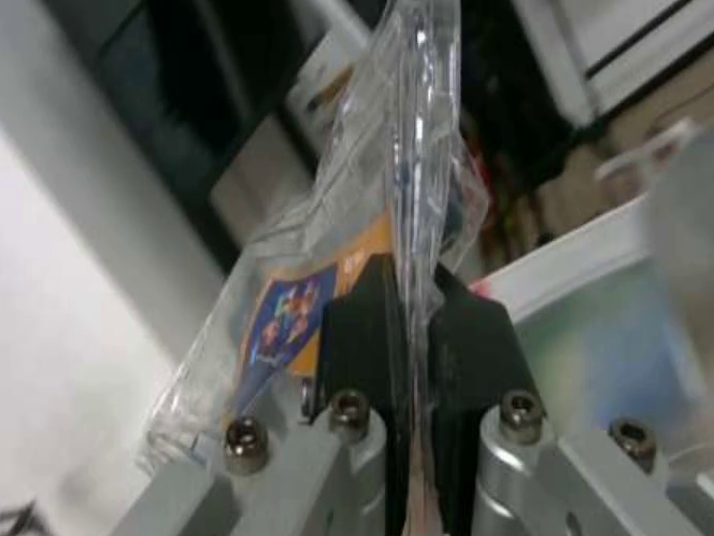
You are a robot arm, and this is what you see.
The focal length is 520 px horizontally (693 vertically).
- Please tell me the depth of point x=136, y=388 as seen from the camera.
A. 0.2 m B. 0.4 m C. 0.8 m
- C
- What depth would a depth sensor at the camera report for point x=654, y=86?
A. 12.0 m B. 2.5 m C. 4.2 m D. 7.1 m
- B
- Point x=177, y=307 vs point x=698, y=56, which is nearer the lens?
A. point x=177, y=307 B. point x=698, y=56
- A
- What is the distance between the camera and point x=684, y=14?
A. 4.8 m B. 9.8 m C. 2.4 m
- C
- Does point x=604, y=48 appear closer to the camera than point x=26, y=482 in this picture?
A. Yes B. No
- B
- How distant is point x=136, y=388 from point x=604, y=48?
A. 2.4 m B. 1.1 m
- A
- What's the spatial distance between point x=177, y=307 and point x=684, y=14?
A. 1.7 m B. 2.5 m
- B
